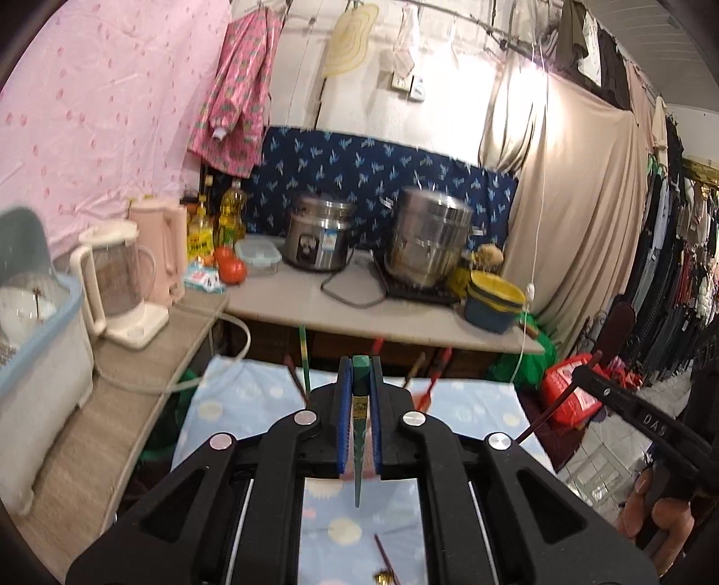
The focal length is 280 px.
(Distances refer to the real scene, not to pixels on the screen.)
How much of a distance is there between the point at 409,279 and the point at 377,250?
41.2 centimetres

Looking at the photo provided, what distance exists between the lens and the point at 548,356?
1.015 m

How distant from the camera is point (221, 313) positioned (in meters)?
0.608

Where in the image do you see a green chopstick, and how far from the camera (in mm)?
[360, 431], 115 mm

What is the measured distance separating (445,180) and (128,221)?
117.2cm

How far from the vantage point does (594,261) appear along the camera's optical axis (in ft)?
3.342

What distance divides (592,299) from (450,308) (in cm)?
85.9

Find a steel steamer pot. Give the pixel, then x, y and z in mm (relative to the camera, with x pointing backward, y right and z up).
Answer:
(431, 239), at (-859, 229, 170)

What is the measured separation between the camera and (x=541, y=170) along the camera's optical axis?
0.939m

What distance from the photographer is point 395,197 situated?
1157 mm

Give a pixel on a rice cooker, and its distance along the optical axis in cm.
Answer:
[316, 236], 91.3 cm

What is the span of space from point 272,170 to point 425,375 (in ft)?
3.461

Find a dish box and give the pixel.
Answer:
[42, 328]

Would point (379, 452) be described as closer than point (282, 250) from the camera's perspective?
Yes

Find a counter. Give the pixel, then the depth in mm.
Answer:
(287, 296), 795 mm

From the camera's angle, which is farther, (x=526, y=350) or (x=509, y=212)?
(x=509, y=212)

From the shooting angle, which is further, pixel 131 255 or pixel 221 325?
pixel 221 325

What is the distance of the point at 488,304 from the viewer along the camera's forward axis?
826 mm

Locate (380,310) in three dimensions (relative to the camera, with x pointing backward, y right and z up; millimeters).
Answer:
(-849, 63, -56)

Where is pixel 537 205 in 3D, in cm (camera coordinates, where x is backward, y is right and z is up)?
(-100.5, 78.9, 38.3)

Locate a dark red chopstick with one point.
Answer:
(383, 555)

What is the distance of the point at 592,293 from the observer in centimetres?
103.9

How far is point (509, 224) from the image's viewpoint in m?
1.104
